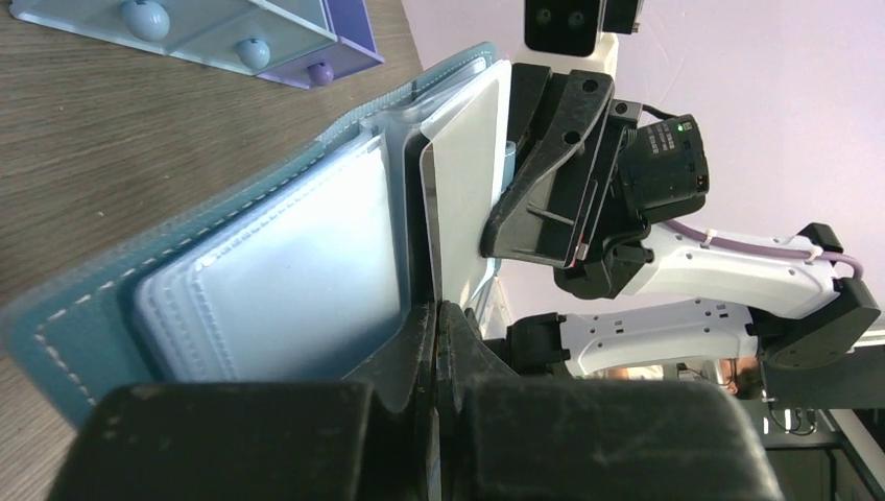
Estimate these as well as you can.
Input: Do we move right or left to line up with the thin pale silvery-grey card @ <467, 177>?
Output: Right
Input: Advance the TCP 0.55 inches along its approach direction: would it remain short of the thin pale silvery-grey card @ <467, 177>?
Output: Yes
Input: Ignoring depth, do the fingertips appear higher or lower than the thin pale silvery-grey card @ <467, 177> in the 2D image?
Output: Lower
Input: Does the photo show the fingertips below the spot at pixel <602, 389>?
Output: No
